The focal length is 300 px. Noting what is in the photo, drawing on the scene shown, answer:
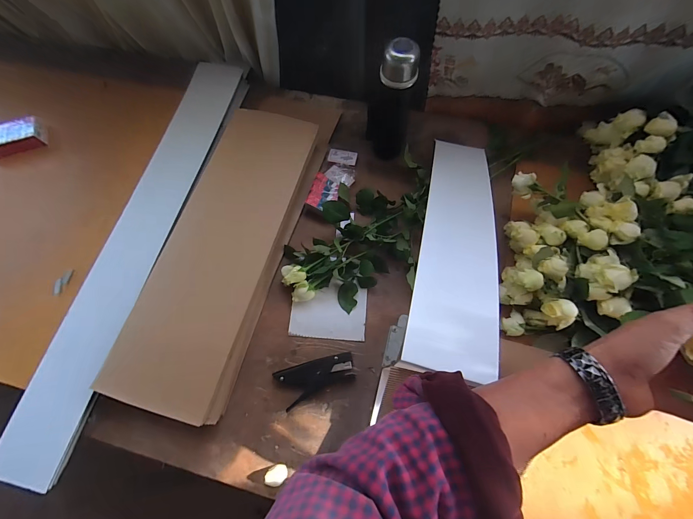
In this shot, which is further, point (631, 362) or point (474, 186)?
point (474, 186)

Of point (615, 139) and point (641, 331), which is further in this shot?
point (615, 139)

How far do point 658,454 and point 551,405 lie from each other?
50.9 cm

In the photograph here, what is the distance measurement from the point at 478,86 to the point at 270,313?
0.69 meters

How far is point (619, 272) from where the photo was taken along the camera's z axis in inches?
19.09

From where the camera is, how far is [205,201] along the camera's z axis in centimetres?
69.3

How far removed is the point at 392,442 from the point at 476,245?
35.1cm

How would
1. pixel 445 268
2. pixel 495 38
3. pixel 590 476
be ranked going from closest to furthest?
pixel 445 268 < pixel 590 476 < pixel 495 38

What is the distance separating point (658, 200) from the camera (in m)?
0.56

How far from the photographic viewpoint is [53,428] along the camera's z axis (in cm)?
55.7

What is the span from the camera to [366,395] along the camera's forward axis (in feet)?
1.90

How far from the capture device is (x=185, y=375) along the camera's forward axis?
616 mm

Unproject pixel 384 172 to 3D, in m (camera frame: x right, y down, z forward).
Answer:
(0.091, -0.211, 0.738)

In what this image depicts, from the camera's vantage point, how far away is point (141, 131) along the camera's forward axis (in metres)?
0.92

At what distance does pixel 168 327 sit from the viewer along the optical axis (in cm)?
61.1

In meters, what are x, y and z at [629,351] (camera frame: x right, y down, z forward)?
(0.228, 0.074, 0.245)

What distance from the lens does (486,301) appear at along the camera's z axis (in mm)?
434

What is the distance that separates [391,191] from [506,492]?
1.914 feet

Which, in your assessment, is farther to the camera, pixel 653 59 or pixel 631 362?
pixel 653 59

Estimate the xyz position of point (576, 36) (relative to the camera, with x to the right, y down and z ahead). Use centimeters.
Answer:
(41.9, -40.8, 55.3)

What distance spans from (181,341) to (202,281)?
135 mm

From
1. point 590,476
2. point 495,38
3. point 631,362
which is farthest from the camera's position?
point 495,38

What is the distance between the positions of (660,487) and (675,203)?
50.1cm
